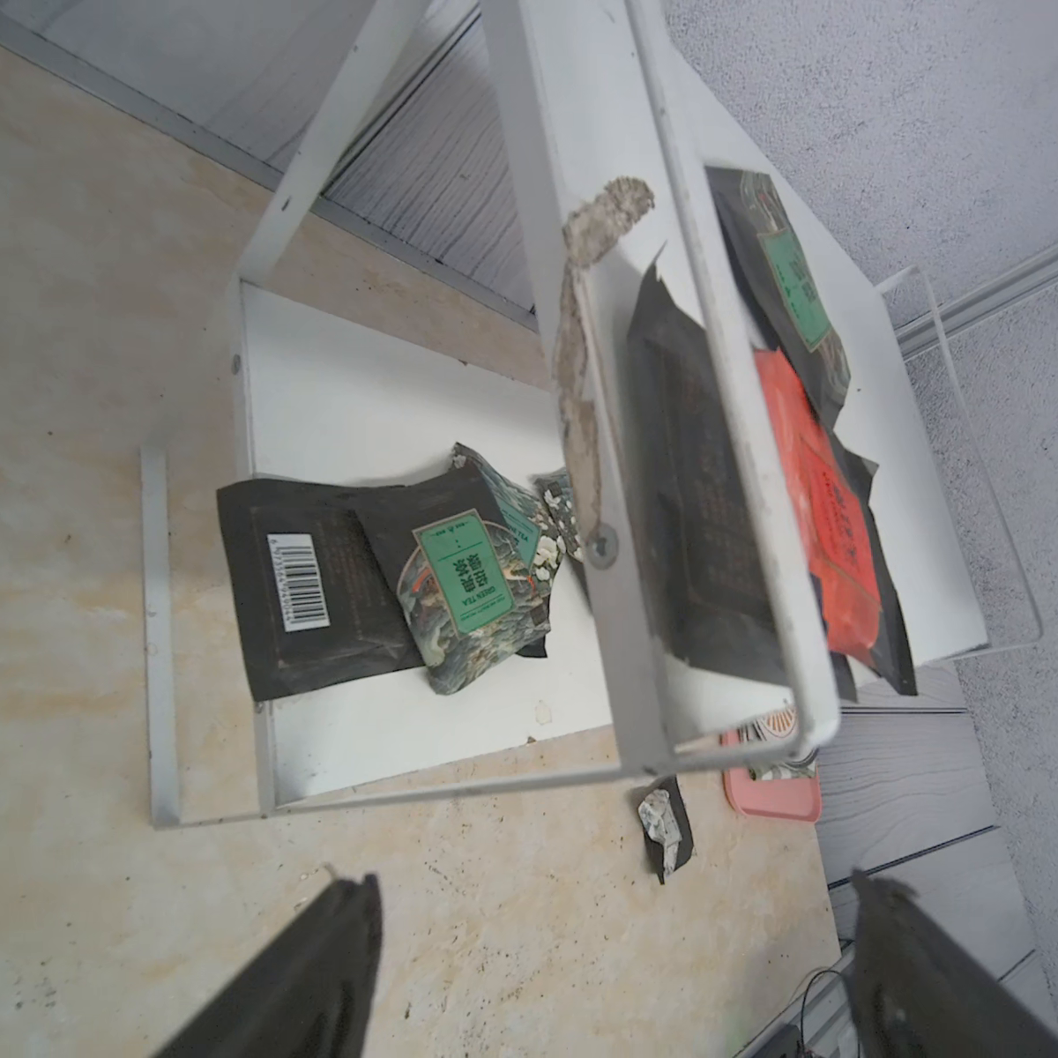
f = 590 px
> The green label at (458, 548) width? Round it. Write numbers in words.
three centimetres
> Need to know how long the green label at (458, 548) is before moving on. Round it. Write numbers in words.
five centimetres
